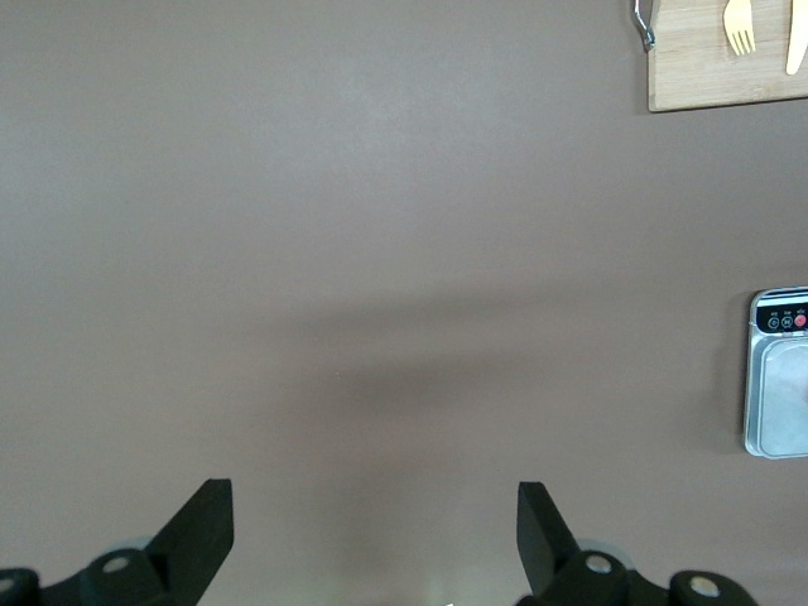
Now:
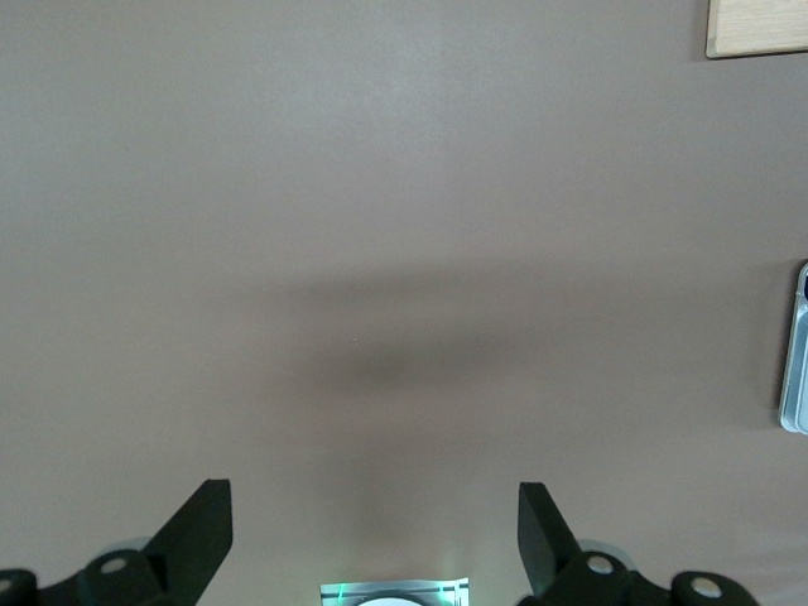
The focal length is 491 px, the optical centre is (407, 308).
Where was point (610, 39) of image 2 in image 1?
[560, 97]
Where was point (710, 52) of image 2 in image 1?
[651, 107]
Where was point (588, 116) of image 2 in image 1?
[545, 165]
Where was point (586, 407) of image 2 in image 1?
[558, 434]
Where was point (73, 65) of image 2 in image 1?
[81, 131]
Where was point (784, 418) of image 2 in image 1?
[748, 442]
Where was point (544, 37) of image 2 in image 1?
[501, 97]
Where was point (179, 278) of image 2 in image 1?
[173, 318]
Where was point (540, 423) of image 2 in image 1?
[515, 451]
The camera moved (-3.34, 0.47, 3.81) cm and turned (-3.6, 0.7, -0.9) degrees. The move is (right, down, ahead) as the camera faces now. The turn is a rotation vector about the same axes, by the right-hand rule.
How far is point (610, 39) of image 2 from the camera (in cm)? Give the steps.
Same point in image 1: (560, 97)
Lens distortion: small
With the camera's turn undone = (560, 97) rotated by (3.6, -0.7, 0.9) degrees = (561, 63)
Shift in x = 561 - 610 = -49 px
Pixels from centre = 561 - 407 = 154 px
Depth = (focal length · move right - pixels from centre · move ahead) / shift = (491 · (-3.34) - 154 · 3.81) / (-49) = (-1639.94 - 586.74) / (-49) = -2226.68 / (-49) = 45.4 cm
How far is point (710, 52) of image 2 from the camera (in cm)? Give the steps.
Same point in image 1: (651, 107)
Lens distortion: small
With the camera's turn undone = (651, 107) rotated by (3.6, -0.7, 0.9) degrees = (654, 75)
Shift in x = 654 - 710 = -56 px
Pixels from centre = 654 - 407 = 247 px
Depth = (focal length · move right - pixels from centre · move ahead) / shift = (491 · (-3.34) - 247 · 3.81) / (-56) = (-1639.94 - 941.07) / (-56) = -2581.01 / (-56) = 46.1 cm
